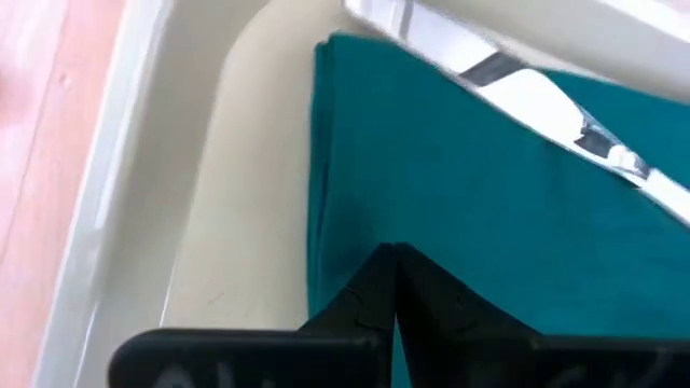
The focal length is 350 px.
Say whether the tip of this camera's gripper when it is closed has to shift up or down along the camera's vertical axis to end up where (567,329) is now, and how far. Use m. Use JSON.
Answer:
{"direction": "down", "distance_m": 0.031}

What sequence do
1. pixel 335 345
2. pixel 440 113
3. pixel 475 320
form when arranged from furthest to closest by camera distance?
pixel 440 113
pixel 475 320
pixel 335 345

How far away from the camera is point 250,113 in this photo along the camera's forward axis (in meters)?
0.11

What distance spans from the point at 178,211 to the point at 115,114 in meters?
0.03

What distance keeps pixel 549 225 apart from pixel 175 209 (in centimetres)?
13.1

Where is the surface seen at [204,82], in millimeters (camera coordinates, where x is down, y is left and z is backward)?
(-34, 42, -102)

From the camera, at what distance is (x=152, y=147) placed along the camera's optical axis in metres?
0.09

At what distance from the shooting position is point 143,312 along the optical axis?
103 mm

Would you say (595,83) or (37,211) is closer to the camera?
(37,211)

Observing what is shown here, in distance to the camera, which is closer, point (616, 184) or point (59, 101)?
point (59, 101)

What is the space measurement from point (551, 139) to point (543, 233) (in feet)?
0.12

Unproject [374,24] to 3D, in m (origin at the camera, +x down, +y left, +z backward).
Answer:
(-0.057, -0.009, -0.114)

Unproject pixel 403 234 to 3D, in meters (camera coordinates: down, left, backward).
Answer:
(0.012, -0.019, -0.118)

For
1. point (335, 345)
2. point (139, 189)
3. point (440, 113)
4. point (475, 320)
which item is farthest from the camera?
point (440, 113)

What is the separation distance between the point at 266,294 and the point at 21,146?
0.09 metres

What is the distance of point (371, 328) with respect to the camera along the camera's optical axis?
0.06 metres

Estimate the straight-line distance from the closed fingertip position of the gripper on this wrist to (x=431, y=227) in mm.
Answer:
23

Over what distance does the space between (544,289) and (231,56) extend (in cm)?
13.7

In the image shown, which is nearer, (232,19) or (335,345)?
(335,345)

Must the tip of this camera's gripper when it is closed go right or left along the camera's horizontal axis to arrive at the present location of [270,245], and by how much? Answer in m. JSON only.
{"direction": "left", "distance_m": 0.036}

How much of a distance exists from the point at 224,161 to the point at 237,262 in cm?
3.3

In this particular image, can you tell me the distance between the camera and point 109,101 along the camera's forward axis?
10.2 cm

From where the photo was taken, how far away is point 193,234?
0.358 ft

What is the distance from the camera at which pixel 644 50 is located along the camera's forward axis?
133 mm

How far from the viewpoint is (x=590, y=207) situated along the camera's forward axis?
13.5cm

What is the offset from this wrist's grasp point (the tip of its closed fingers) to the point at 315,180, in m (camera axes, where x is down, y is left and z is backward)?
(-0.025, 0.021, -0.004)

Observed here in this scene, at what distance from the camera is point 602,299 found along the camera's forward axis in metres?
0.14
